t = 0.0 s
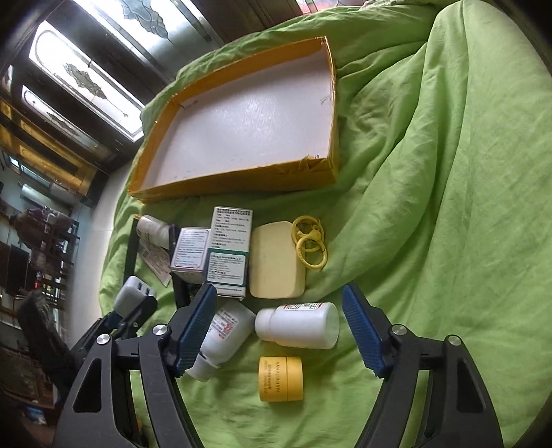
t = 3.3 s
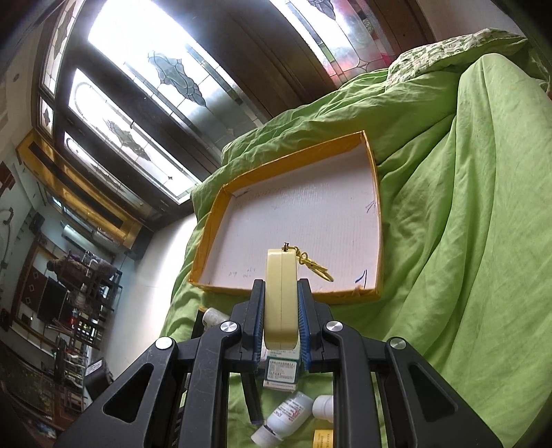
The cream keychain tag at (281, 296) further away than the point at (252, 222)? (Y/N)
N
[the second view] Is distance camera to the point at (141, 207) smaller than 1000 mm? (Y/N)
N
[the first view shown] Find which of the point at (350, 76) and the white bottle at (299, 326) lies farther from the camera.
the point at (350, 76)
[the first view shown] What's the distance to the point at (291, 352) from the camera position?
around 155 mm
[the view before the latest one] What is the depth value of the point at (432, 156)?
around 127 mm
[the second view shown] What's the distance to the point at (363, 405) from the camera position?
around 40 mm
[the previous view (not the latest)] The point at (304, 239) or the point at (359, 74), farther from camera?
the point at (359, 74)
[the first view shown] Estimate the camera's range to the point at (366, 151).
around 182 mm
